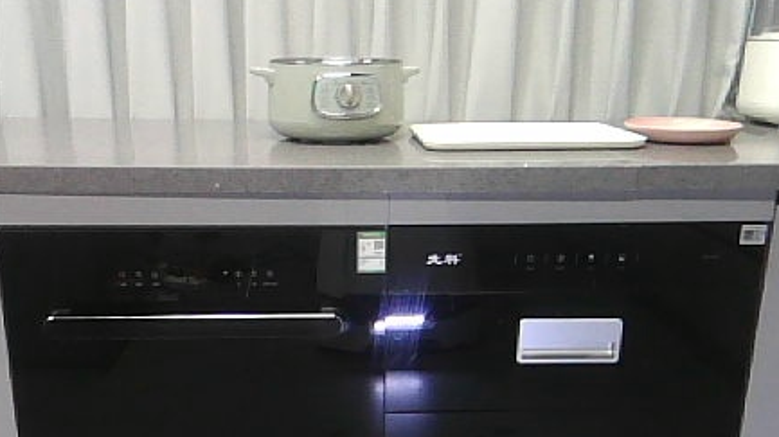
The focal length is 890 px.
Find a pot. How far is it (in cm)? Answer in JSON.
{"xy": [322, 98], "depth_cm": 149.0}
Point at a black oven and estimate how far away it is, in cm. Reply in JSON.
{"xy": [542, 373], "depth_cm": 144.6}
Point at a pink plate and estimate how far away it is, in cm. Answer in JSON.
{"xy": [671, 130], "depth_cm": 153.0}
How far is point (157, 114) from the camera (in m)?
1.919
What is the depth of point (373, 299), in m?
1.394
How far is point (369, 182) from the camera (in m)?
1.324
